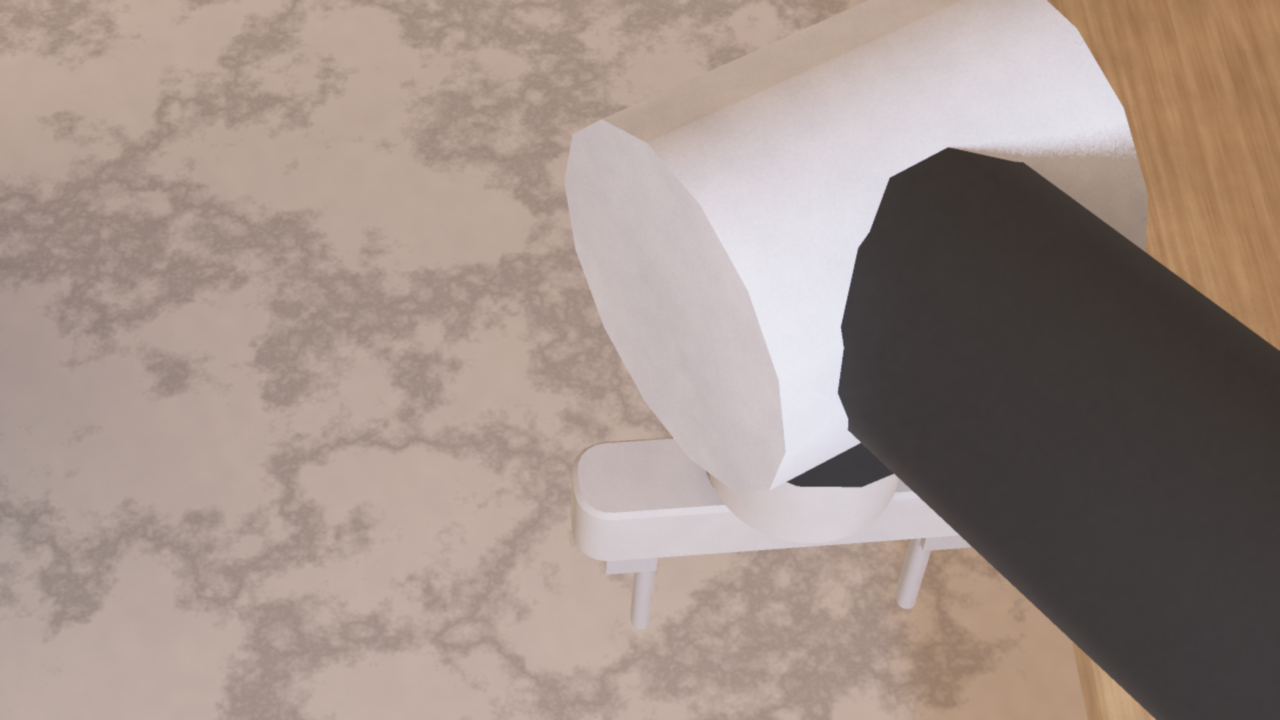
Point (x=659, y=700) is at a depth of 169.4 cm.
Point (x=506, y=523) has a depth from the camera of 179.4 cm.
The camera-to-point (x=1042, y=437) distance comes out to 50.5 cm.
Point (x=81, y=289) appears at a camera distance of 194.5 cm.
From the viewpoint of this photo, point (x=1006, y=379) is 51.4 cm away.
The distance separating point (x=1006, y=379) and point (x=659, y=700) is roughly 120.8 cm.
